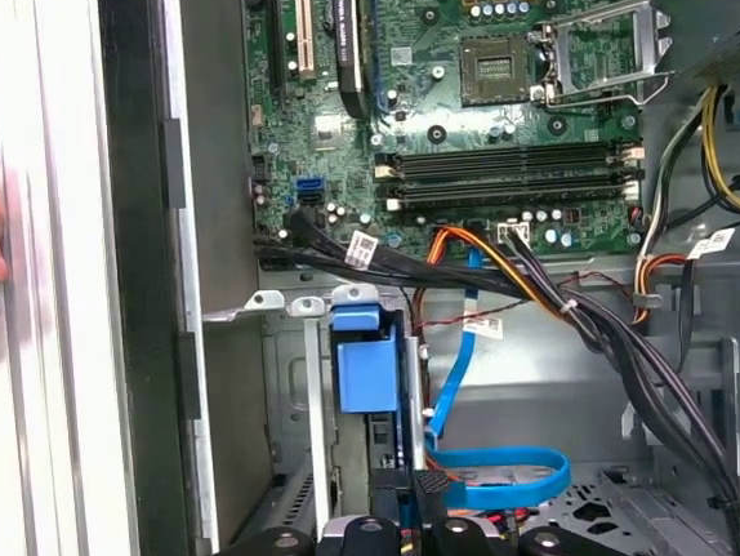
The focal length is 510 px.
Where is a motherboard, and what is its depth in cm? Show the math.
Pixel: (402, 123)
Endpoints: (249, 118), (638, 118)
Apparent size = 638 − 249 = 389 px
Physical size ≈ 24.7 cm
Distance = focal length × physical size / apparent size = 510 × 24.7 / 389 = 32.4 cm
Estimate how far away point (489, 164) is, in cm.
32.0
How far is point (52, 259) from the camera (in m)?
0.370
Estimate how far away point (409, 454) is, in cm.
20.3
